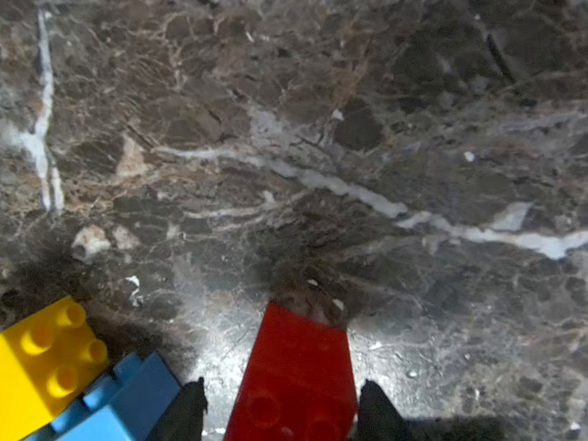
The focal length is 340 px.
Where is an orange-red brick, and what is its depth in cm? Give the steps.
Location: (296, 385)
Opposite edges: (240, 385), (353, 423)
Apparent size = √((353 - 240)² + (423 - 385)²) = 119 px
True size ≈ 3.2 cm
Depth = focal length × true size / apparent size = 340 × 3.2 / 119 = 9.1 cm
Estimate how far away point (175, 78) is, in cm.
12.3
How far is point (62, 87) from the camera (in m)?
0.13
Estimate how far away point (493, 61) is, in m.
0.11
